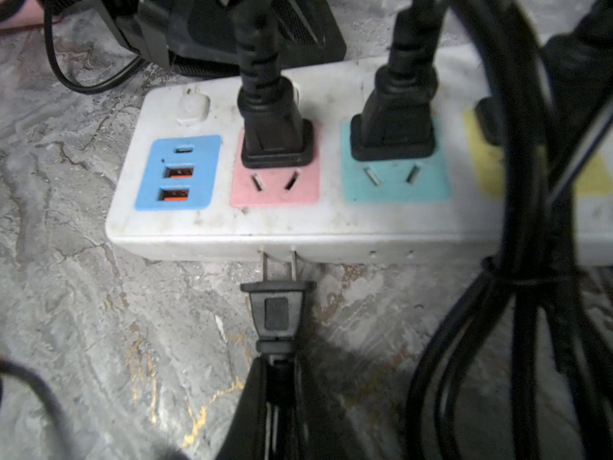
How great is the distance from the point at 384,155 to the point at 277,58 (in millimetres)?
47

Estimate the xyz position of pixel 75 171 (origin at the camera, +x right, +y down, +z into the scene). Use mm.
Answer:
(-148, -35, 150)

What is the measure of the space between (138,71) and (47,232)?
120mm

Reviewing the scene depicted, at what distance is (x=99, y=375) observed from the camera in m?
0.107

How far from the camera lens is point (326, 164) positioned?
10.0 centimetres

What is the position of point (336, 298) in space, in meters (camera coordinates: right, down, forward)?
(0.012, 0.026, 0.109)

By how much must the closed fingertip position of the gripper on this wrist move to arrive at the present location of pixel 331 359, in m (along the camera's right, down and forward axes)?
(0.013, -0.003, 0.006)

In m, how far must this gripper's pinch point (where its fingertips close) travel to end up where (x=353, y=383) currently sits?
0.022

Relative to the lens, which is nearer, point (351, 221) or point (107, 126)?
point (351, 221)

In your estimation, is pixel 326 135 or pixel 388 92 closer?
pixel 388 92

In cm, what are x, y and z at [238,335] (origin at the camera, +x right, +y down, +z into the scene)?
(-2.9, 4.2, 10.7)

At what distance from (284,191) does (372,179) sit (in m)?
0.032

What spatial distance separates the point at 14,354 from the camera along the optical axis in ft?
0.373

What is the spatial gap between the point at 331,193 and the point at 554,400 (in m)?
0.095

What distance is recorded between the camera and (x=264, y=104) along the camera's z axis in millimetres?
82

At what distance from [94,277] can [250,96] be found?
0.119 m

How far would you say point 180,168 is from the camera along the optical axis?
0.107 m

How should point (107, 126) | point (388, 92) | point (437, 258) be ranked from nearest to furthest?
point (388, 92) < point (437, 258) < point (107, 126)

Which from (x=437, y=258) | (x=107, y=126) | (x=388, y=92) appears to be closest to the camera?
(x=388, y=92)

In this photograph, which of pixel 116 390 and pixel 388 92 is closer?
pixel 388 92

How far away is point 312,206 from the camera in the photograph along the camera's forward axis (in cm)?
9.5

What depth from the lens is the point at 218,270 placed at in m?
0.119

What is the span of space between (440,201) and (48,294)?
187mm

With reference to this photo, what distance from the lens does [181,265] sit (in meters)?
0.121

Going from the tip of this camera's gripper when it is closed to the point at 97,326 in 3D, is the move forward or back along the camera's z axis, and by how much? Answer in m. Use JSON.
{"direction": "forward", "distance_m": 0.019}

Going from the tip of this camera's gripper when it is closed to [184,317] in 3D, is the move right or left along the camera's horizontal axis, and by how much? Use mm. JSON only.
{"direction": "left", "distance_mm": 51}

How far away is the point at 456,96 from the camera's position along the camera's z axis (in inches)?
4.10
